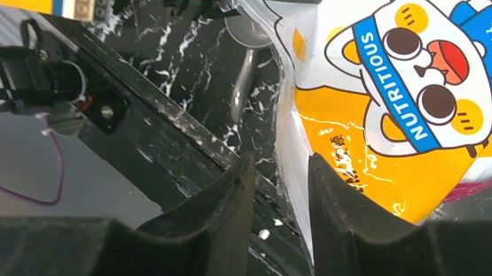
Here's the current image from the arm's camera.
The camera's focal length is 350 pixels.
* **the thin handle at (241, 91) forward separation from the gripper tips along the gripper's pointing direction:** 22cm
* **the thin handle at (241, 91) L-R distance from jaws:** 5cm to the left
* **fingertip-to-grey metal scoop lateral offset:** 5cm to the left
